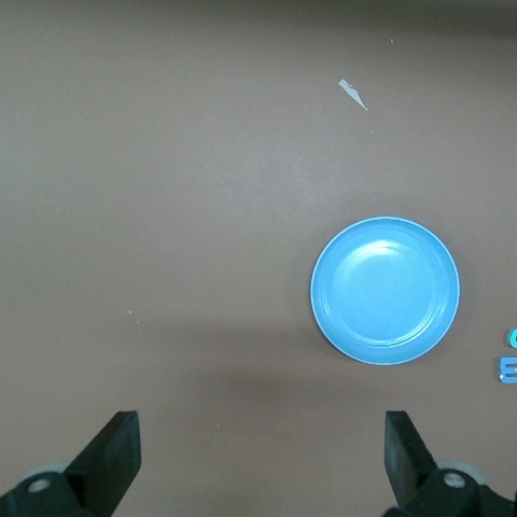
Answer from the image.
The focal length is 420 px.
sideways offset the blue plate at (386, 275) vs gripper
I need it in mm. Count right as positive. 139
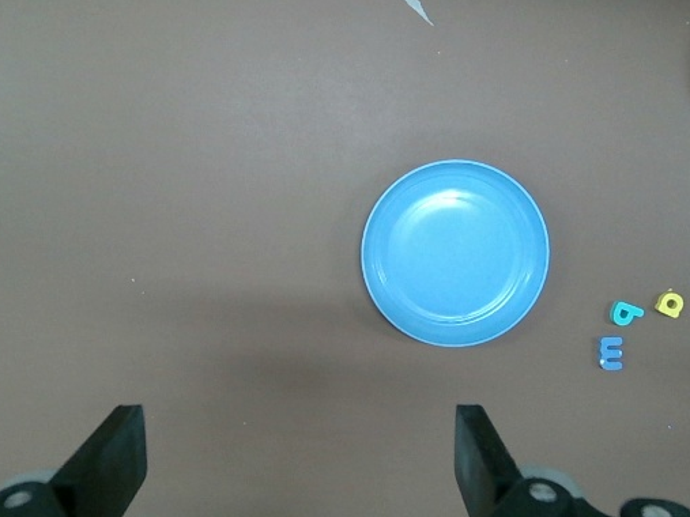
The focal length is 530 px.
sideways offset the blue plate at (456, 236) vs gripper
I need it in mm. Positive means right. 140
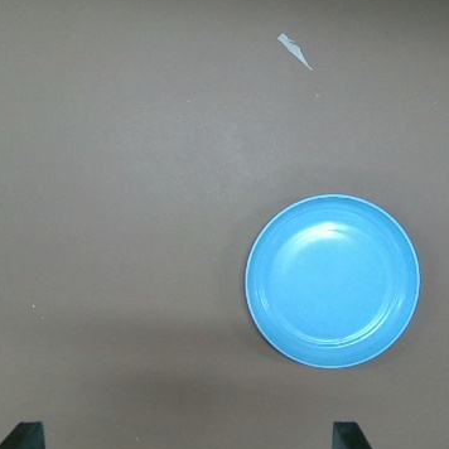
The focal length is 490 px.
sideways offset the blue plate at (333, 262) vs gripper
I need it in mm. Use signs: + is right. 139
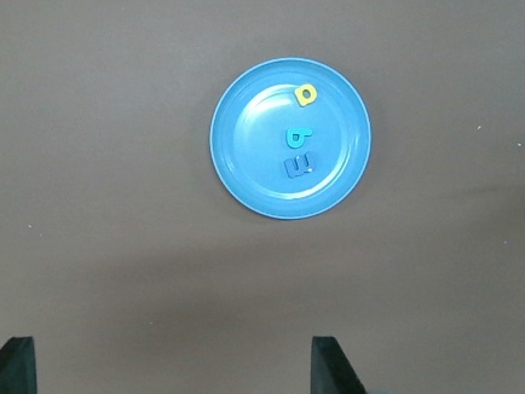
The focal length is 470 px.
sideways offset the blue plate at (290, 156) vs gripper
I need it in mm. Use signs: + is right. 118
